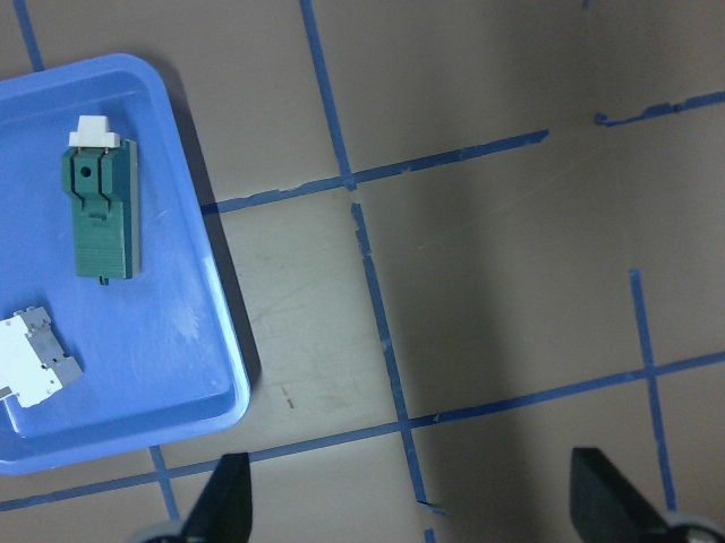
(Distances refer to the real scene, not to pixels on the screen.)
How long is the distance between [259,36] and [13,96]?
20.9 centimetres

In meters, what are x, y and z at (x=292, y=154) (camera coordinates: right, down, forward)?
(-0.065, -0.106, 0.467)

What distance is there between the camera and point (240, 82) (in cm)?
45.8

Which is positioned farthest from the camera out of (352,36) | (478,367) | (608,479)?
(478,367)

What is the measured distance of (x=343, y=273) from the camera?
1.584ft

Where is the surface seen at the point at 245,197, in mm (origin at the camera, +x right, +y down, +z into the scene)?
(-108, -68, 471)

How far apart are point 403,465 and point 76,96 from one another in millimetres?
445

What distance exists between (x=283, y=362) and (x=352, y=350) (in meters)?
0.066

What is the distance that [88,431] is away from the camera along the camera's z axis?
49.3 cm

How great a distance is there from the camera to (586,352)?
0.497 metres

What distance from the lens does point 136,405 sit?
1.628ft

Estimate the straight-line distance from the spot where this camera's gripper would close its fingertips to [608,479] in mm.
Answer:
58

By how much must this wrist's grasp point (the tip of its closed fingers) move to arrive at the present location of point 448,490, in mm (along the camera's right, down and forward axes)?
(68, 155, 354)

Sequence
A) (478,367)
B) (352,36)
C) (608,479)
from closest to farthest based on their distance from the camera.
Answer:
(608,479), (352,36), (478,367)

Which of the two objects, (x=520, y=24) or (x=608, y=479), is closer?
(x=608, y=479)

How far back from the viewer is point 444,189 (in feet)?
1.554

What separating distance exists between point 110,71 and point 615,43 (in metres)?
0.429

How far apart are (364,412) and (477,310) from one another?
0.145 metres

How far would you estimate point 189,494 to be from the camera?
51.1 cm

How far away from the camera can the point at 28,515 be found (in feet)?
1.680

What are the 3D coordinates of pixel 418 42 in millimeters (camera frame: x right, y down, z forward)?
(46, -201, 456)

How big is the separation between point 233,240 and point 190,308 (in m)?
0.075

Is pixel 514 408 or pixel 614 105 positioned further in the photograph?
pixel 514 408

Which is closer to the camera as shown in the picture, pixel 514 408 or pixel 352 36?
pixel 352 36

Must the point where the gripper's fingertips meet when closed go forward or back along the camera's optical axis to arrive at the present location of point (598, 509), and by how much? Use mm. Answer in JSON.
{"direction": "back", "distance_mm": 33}

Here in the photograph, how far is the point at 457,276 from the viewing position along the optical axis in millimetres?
485

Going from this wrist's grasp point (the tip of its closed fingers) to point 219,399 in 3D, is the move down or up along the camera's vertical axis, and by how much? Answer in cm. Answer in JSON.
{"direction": "down", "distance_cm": 6.0}
